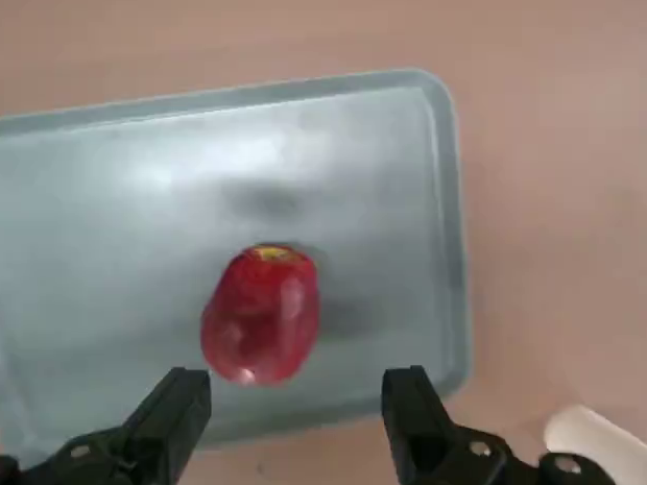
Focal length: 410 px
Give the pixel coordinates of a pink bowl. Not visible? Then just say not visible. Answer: not visible
What's the depth to the spot at 542,444? Answer in a sentence. Answer: I'd estimate 0.354 m.
Is a red apple in the frame? Answer: Yes
